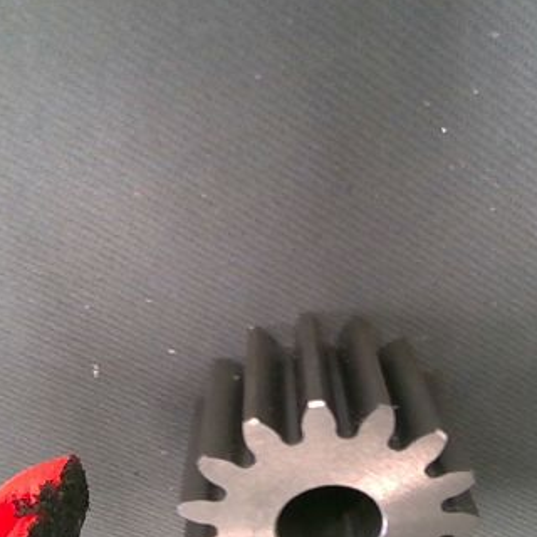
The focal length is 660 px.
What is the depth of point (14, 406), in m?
0.103
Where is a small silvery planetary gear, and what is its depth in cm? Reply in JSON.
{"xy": [376, 504], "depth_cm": 8.7}
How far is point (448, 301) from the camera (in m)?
0.099
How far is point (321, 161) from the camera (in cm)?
8.8
